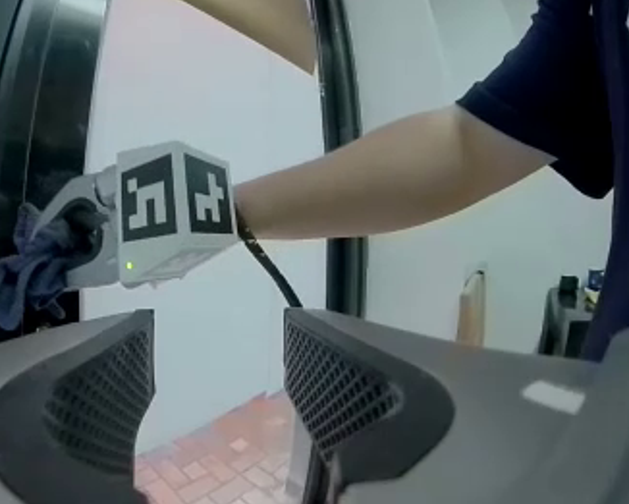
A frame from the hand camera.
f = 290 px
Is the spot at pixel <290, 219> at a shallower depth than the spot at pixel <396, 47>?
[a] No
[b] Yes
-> b
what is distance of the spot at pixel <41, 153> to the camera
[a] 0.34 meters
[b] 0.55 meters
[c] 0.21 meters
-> c
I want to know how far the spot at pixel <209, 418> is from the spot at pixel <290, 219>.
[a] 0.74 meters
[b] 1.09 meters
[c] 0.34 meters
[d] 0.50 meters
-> d
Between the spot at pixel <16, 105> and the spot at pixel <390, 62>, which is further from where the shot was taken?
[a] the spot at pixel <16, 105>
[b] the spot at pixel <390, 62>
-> b
